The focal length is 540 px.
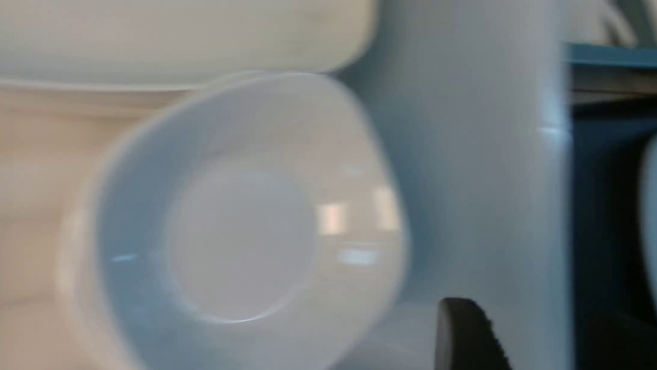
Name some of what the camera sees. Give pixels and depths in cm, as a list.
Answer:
- small white dish [235, 246]: 23.8 cm

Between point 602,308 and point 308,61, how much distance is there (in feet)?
1.227

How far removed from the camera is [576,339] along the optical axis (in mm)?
463

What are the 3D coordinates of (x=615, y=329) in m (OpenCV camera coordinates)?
(0.055, 0.028, 0.103)

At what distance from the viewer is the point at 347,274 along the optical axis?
0.817ft

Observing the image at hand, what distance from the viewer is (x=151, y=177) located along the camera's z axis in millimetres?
208

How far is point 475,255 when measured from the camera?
29.5 cm

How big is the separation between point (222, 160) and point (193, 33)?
6.4 cm

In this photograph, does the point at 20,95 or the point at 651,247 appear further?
the point at 651,247

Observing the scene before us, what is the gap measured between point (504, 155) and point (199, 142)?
0.510 feet

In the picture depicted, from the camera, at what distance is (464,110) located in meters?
0.309

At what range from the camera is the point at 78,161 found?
0.283m

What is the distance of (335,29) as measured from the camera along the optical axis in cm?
27.8

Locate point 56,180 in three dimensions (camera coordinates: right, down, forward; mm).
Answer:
(-137, -2, 279)

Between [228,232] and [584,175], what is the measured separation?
0.369m

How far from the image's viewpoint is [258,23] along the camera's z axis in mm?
266

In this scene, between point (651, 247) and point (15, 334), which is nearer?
point (15, 334)

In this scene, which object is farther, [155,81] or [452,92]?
[452,92]
